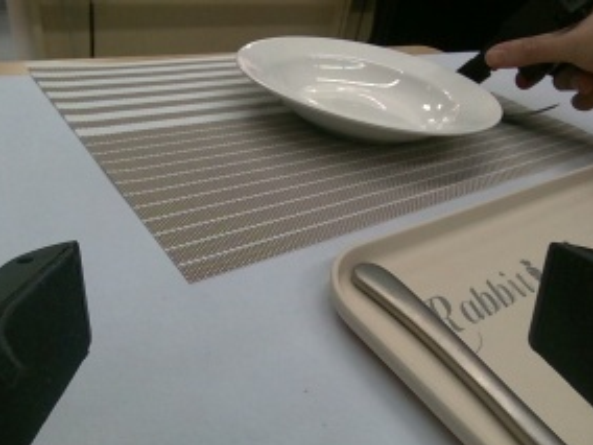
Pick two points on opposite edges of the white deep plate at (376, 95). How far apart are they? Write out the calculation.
Real size ≈ 19.6 cm
Edges: (239, 64), (498, 121)
Size in pixels = √((498 - 239)² + (121 - 64)²) = 265 px
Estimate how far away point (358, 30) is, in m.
1.938
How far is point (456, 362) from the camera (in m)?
0.176
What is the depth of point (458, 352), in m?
0.179
